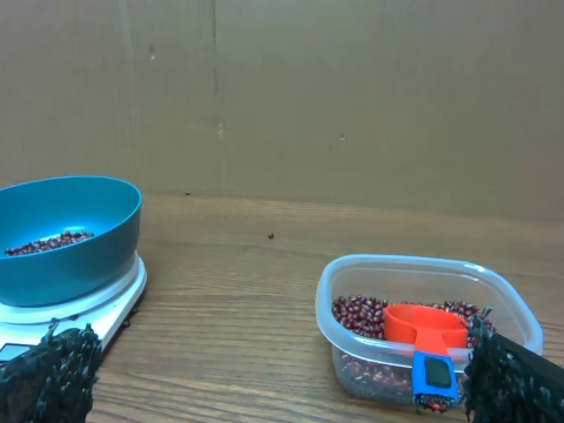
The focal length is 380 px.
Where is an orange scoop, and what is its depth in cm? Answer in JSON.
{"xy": [441, 335], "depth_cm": 25.9}
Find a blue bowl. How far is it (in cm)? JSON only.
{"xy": [37, 209], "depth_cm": 41.2}
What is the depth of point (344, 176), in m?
0.612
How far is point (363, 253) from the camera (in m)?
0.496
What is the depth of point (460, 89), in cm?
53.7
